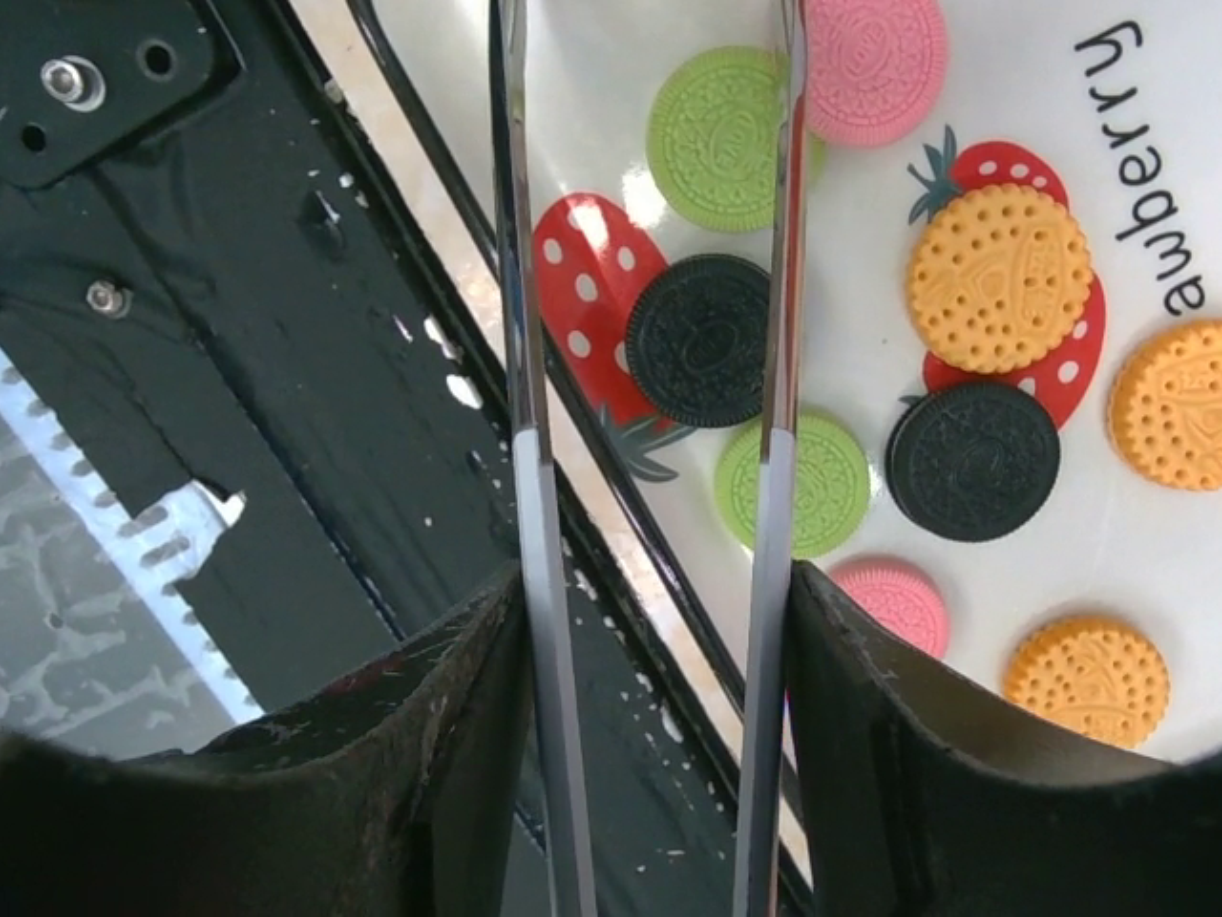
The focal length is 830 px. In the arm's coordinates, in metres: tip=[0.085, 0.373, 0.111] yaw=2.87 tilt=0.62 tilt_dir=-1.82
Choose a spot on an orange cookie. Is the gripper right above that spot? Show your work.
Orange cookie: pixel (1203, 419)
Going straight down, the gripper lands at: (670, 459)
Offset right in the picture ≈ 0.144 m
Offset up in the picture ≈ 0.015 m
Picture right, in the arm's axes = (cos(yaw), sin(yaw)) = (cos(2.87), sin(2.87)) = (-0.963, 0.268)
Picture up, in the arm's axes = (-sin(yaw), cos(yaw)) = (-0.268, -0.963)
Move = offset right × picture right + offset up × picture up = 0.144 × (-0.963, 0.268) + 0.015 × (-0.268, -0.963) = (-0.143, 0.024) m
Goal = tip + move = (0.085, 0.373) + (-0.143, 0.024) = (-0.058, 0.397) m
Distance to move = √((-0.143)² + 0.024²) = 0.145 m
Lined up (within 0.02 m)? 0.145 ≥ 0.02, so no
